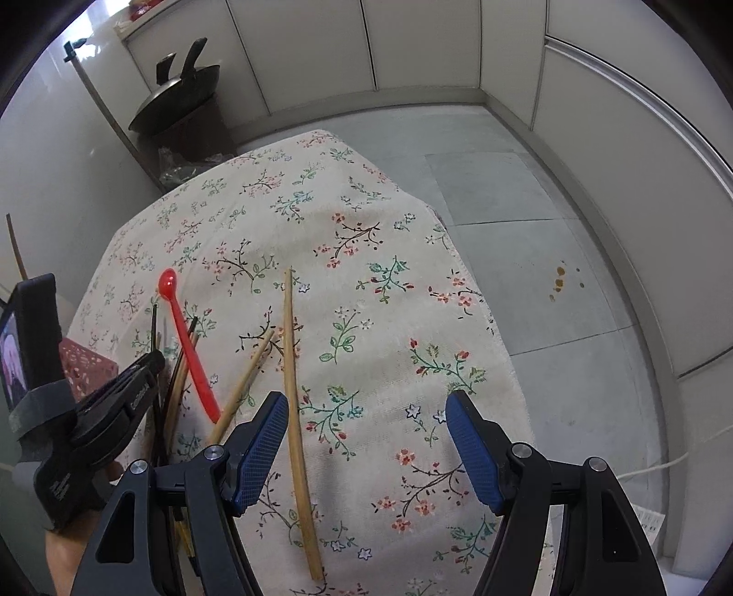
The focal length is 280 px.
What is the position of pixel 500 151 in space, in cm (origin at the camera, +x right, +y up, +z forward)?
(39.5, 51.2, 66.7)

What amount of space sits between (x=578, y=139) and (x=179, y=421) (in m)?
0.840

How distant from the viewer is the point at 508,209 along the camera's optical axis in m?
0.563

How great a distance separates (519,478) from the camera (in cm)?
6.5

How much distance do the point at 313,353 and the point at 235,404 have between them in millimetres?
71

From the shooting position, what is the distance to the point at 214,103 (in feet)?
1.928

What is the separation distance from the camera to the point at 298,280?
0.226 metres

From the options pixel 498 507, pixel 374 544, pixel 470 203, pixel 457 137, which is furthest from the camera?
pixel 457 137

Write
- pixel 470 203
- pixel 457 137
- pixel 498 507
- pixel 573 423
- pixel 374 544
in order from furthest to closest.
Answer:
pixel 457 137, pixel 470 203, pixel 573 423, pixel 374 544, pixel 498 507

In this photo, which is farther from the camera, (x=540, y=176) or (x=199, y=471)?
(x=540, y=176)

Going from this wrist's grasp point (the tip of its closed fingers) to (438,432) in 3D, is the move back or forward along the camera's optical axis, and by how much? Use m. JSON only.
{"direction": "forward", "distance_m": 0.032}

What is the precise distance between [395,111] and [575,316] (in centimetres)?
90.7

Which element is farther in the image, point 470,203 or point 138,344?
point 470,203

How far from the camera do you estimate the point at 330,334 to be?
7.91 inches

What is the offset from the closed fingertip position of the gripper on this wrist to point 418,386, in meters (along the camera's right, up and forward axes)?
(0.030, -0.004, 0.045)

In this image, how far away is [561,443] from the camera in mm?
358

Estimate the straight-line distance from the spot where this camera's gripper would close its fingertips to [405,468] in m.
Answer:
0.062

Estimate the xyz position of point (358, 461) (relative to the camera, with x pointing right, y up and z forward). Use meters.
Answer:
(-0.006, -0.087, 0.162)

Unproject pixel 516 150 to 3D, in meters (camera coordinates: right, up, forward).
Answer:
(0.462, 0.535, 0.668)

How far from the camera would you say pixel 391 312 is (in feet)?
0.658

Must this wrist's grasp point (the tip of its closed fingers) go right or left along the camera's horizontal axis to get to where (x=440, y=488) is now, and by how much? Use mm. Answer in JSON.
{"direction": "right", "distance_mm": 43}

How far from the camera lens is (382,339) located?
0.192 metres

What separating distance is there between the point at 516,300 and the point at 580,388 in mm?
204

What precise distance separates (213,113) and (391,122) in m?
0.598

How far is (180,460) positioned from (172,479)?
158 millimetres

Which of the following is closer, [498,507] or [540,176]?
[498,507]

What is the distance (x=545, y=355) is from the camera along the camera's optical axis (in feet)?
1.384
